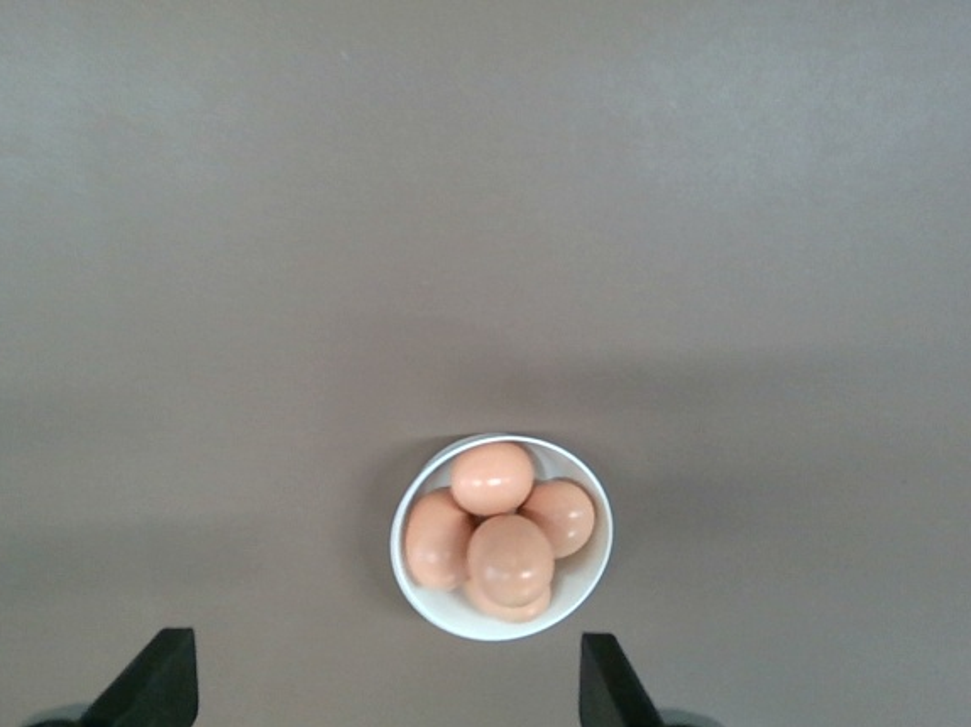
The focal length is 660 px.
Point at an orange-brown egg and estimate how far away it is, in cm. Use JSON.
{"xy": [559, 506], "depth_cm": 34.7}
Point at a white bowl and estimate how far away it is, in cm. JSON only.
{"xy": [445, 609], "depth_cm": 35.5}
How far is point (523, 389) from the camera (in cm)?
37.0
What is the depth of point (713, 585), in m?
0.413
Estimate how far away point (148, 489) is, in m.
0.365
